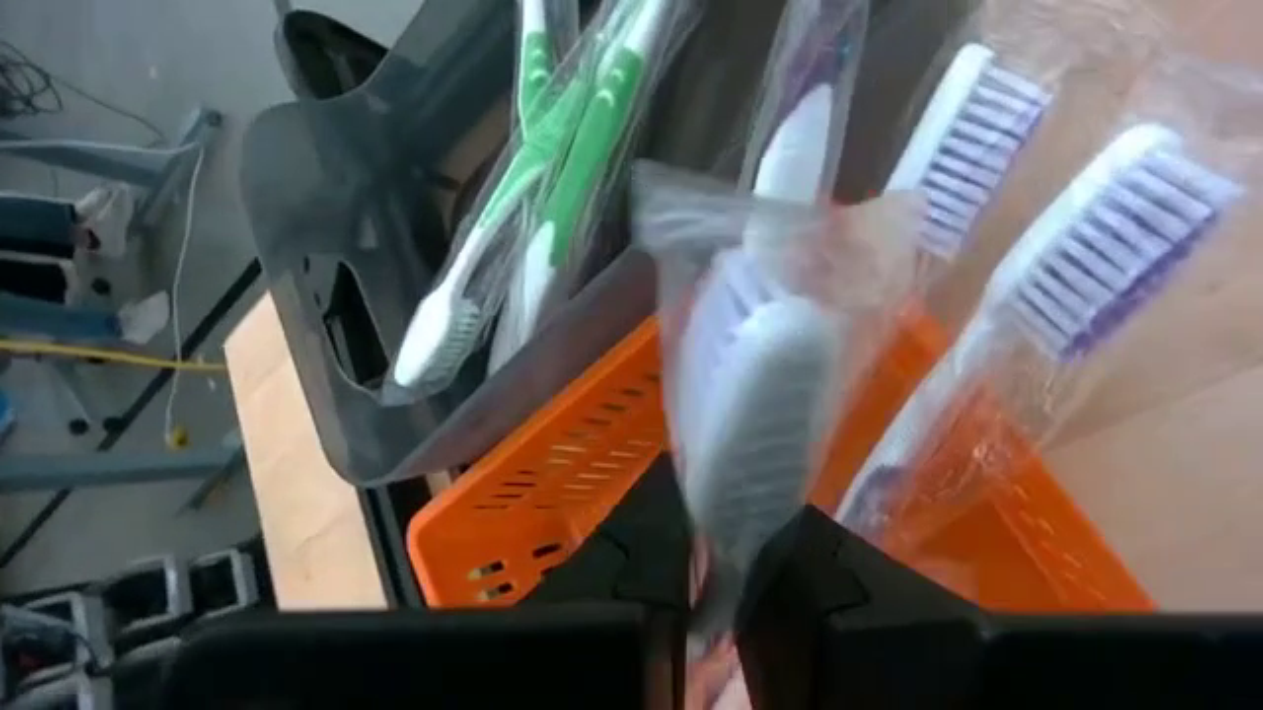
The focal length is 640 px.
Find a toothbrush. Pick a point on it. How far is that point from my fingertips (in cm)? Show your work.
Where the fingertips would meet: at (696, 473), depth ≈ 11.0 cm
Toothbrush: at (979, 119), depth ≈ 9.7 cm
Forward = object depth - fingertip depth = 9.7 - 11.0 = -1.3 cm
Right of the fingertips ≈ 4.2 cm
Down from the fingertips ≈ -5.6 cm
Distance = sqrt(forward^2 + right^2 + down^2) = sqrt((-1.3)^2 + 4.2^2 + (-5.6)^2) = 7.1 cm
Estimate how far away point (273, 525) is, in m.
0.33
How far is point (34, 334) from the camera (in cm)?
200.4
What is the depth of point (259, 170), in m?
0.21
